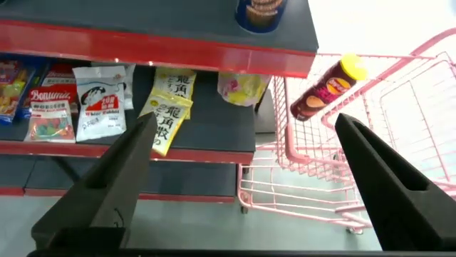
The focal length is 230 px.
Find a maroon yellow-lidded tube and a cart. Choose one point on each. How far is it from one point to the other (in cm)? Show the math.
Maroon yellow-lidded tube: pixel (347, 71), depth ≈ 49.3 cm
Cart: pixel (296, 182), depth ≈ 123.5 cm
Difference across the image ≈ 41.7 cm
Depth difference = 123.5 − 49.3 = 74.2 cm
Distance = √(difference across the image² + depth difference²) = √(41.7² + 74.2²) = 85.1 cm
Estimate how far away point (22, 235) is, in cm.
97.9
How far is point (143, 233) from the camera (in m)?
1.026
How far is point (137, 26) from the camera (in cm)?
30.1
